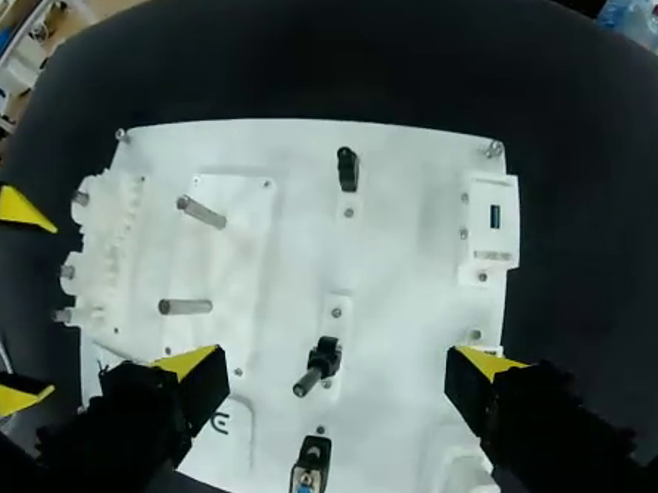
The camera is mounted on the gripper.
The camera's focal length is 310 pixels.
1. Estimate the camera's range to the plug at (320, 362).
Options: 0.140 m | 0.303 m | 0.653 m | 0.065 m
0.140 m
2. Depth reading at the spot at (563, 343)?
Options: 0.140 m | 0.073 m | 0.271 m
0.140 m
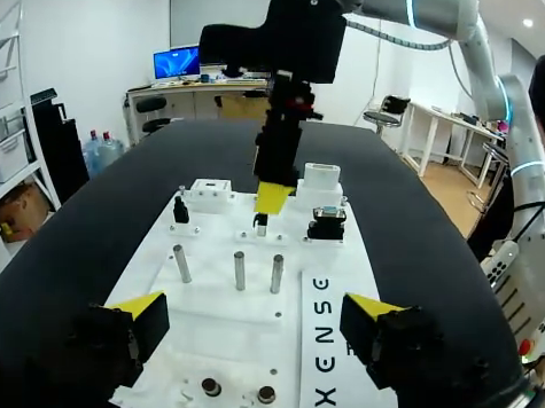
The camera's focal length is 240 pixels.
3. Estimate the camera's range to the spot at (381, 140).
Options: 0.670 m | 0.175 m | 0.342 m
0.670 m
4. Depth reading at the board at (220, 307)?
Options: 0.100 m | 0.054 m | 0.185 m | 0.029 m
0.185 m
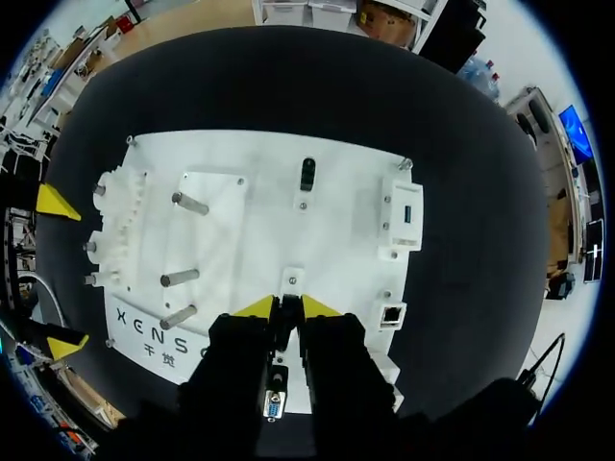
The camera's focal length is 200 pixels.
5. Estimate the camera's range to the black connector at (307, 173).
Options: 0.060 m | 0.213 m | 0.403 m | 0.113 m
0.113 m
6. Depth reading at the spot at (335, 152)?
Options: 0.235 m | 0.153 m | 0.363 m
0.153 m
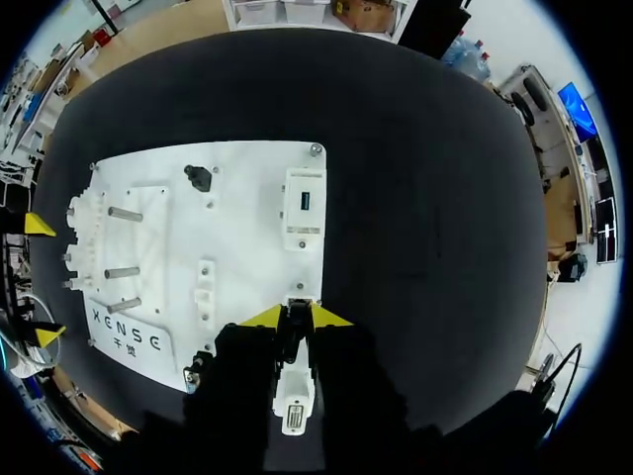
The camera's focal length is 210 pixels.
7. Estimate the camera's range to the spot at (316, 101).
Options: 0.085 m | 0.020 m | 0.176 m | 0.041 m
0.176 m
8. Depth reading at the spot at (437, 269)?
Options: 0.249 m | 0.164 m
0.164 m
